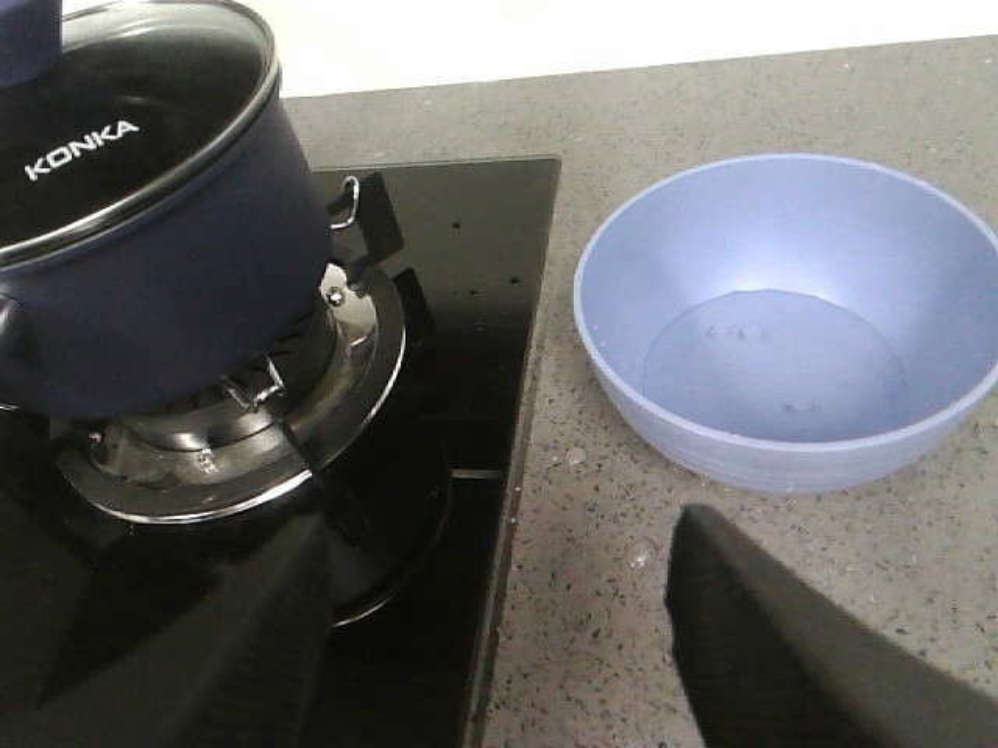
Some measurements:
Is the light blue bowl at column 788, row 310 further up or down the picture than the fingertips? up
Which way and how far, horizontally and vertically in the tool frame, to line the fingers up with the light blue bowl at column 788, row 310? right 13.1 centimeters / down 3.1 centimeters
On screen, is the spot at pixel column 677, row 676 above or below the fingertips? below
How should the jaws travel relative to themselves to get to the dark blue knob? left 14.7 centimeters / up 8.5 centimeters / forward 16.5 centimeters
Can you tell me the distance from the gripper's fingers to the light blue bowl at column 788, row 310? roughly 26.7 centimeters
